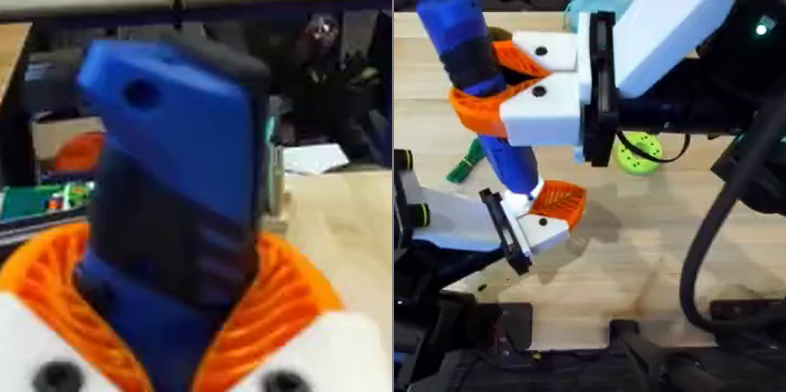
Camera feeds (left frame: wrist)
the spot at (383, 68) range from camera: 2.8 m
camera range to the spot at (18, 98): 1.7 m
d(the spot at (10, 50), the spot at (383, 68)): 1.6 m
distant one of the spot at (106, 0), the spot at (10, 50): The spot at (106, 0)
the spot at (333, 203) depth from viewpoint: 0.9 m
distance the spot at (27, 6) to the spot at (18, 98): 0.6 m
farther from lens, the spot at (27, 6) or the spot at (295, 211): The spot at (27, 6)
